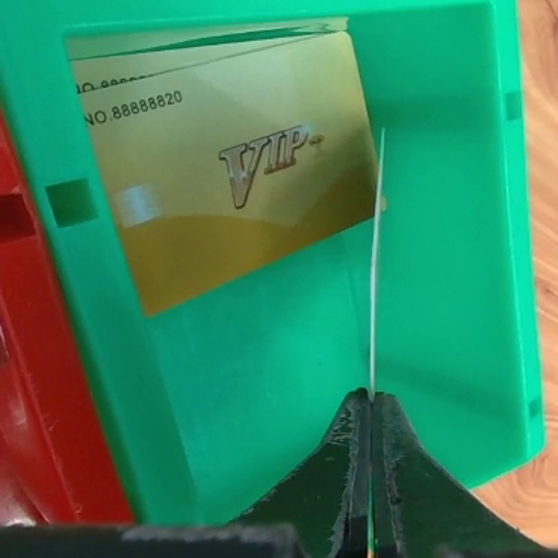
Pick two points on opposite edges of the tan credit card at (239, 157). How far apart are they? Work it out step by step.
True size ≈ 5.3 cm
Endpoints: (213, 62), (268, 262)
Size in pixels = √((268 − 213)² + (262 − 62)²) = 207 px
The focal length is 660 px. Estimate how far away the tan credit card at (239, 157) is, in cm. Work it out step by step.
Distance = focal length × true size / size in pixels = 660 × 5.3 / 207 = 16.9 cm
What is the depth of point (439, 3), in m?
0.15
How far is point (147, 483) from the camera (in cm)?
12.2
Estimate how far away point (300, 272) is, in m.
0.23
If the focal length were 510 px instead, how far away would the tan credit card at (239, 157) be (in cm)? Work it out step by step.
Distance = focal length × true size / size in pixels = 510 × 5.3 / 207 = 13.1 cm
